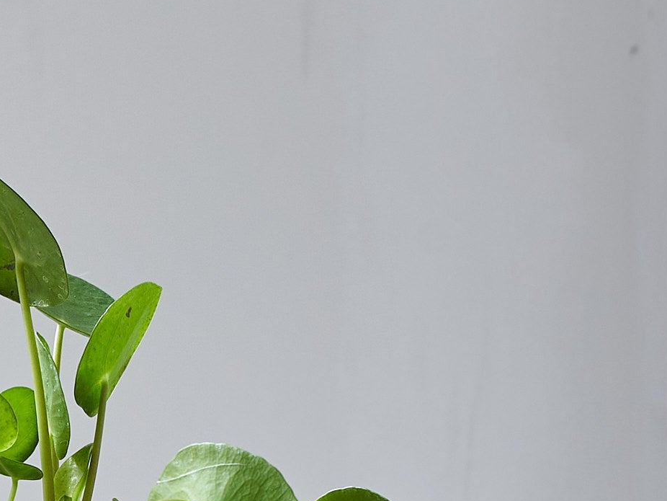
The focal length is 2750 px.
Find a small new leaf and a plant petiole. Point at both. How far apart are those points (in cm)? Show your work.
Small new leaf: pixel (114, 344), depth: about 96.1 cm
Plant petiole: pixel (40, 422), depth: about 96.1 cm
Offset across the image: about 3.7 cm
Depth offset = 96.1 - 96.1 = 0.0 cm
Total distance = sqrt(offset across the image^2 + depth offset^2) = sqrt(3.7^2 + 0.0^2) = 3.7 cm
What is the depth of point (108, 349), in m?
0.960
